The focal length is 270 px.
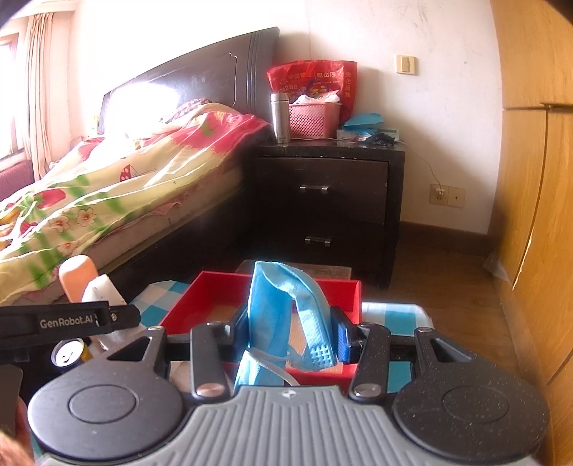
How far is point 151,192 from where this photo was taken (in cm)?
57.5

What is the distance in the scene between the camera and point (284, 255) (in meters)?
0.98

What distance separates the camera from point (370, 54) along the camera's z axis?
84.7cm

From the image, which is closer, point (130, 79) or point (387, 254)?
point (387, 254)

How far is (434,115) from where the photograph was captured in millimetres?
866

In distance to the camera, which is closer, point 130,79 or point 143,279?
point 143,279

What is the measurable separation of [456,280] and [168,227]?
1.00 meters

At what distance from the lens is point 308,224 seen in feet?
2.90

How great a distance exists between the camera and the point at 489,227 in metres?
0.93

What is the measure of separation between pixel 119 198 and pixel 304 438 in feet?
2.07

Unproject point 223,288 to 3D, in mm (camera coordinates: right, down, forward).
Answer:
(-116, 70, 463)

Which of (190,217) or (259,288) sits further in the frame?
(190,217)

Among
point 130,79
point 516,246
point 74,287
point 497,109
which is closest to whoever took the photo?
point 74,287

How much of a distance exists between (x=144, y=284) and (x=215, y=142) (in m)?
0.49

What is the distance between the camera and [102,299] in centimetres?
16.4

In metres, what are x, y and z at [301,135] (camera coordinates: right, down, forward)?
(0.047, -0.416, 0.924)

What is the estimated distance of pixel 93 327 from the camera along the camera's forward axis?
0.389 feet

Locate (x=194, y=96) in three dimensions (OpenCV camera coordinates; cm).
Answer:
(-46.8, -75.8, 111.3)

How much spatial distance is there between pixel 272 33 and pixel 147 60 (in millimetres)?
960

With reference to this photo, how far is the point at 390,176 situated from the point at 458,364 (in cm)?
72.0

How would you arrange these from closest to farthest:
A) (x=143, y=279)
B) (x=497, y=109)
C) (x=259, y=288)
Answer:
(x=259, y=288)
(x=143, y=279)
(x=497, y=109)

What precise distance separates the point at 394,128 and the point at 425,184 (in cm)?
27.0

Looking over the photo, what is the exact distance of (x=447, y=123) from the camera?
0.86 metres
